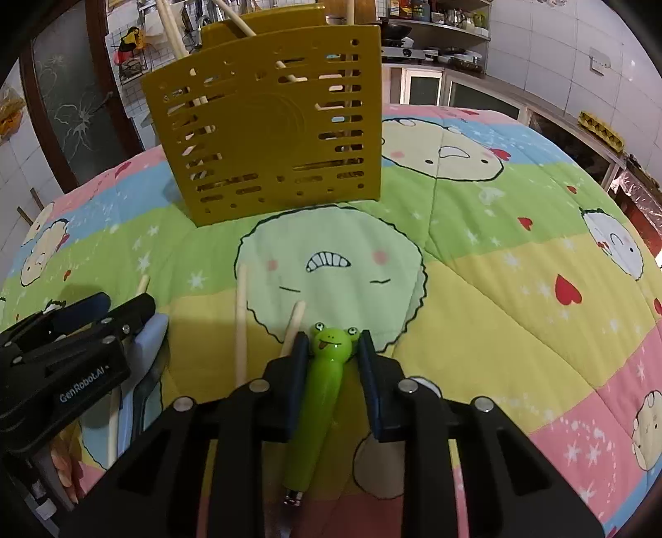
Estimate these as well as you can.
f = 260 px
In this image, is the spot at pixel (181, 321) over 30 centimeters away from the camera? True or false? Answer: False
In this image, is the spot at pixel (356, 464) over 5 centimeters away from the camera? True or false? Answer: True
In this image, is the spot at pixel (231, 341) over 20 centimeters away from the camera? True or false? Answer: False
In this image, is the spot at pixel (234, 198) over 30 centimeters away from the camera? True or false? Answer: False
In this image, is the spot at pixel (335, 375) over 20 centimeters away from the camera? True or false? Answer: False
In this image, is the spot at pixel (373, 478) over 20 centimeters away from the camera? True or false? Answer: False
